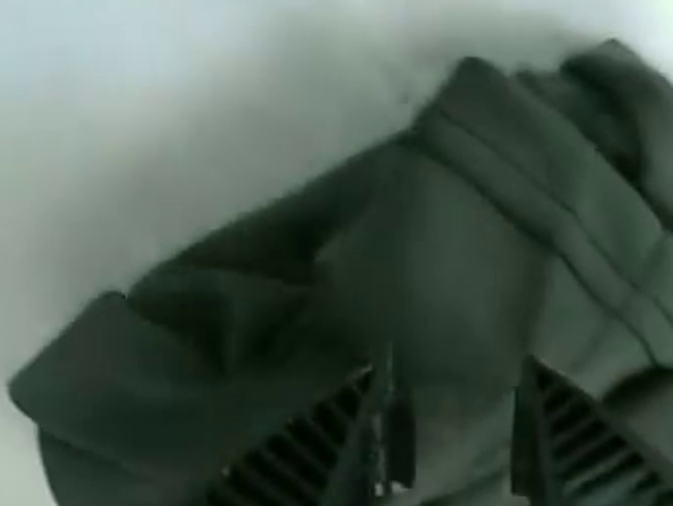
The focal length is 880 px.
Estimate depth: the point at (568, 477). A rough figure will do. About 4 inches from the camera.
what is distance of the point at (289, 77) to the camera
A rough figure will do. That's 7 inches.
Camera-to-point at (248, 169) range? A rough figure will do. Depth: 7 inches.
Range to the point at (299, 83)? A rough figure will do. Looks like 7 inches.
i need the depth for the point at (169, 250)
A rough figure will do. Estimated at 7 inches.
